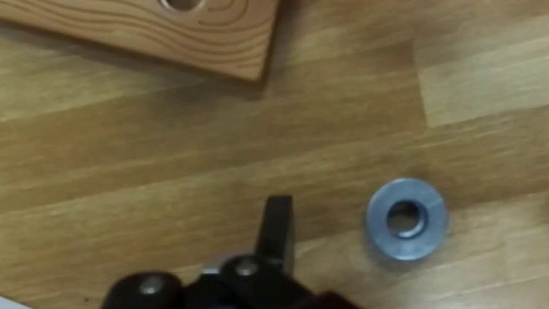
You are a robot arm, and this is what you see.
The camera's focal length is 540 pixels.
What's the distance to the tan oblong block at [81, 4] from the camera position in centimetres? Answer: 15.2 cm
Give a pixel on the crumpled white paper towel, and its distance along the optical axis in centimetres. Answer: crumpled white paper towel not visible
